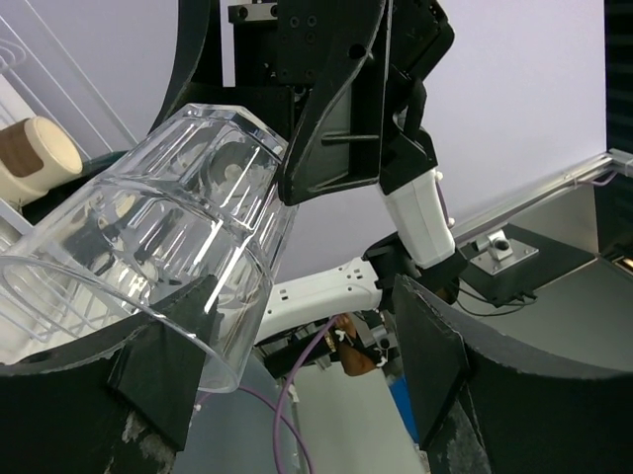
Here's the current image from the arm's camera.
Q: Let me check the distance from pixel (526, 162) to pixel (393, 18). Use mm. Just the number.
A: 689
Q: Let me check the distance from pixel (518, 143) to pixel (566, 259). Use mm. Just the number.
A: 255
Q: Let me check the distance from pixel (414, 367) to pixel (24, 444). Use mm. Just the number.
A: 92
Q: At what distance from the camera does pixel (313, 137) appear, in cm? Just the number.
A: 16
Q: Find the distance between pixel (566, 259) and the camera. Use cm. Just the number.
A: 77
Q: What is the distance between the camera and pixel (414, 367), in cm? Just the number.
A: 11
